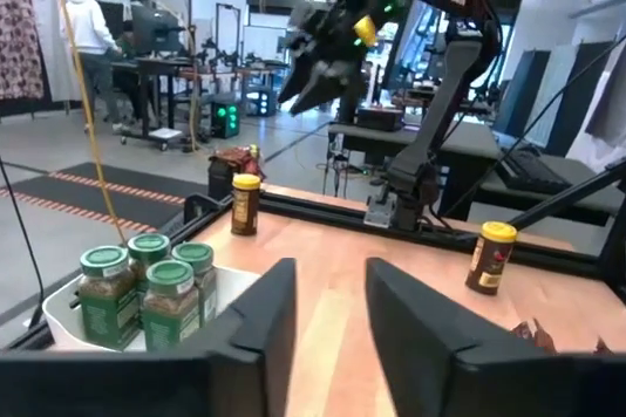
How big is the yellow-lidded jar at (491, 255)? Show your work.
Real size ≈ 11.3 cm
Edge pixels: (479, 292), (502, 223)
Size in pixels = √((502 - 479)² + (292 - 223)²) = 73 px
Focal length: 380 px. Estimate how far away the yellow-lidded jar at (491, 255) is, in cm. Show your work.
Distance from the camera = focal length × real size / size in pixels = 380 × 11.3 / 73 = 58.8 cm
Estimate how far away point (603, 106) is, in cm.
360.0
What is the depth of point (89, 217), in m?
2.66
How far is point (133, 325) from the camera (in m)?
0.42
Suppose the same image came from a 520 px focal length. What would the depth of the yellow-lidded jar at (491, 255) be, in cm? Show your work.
Distance from the camera = focal length × real size / size in pixels = 520 × 11.3 / 73 = 80.5 cm
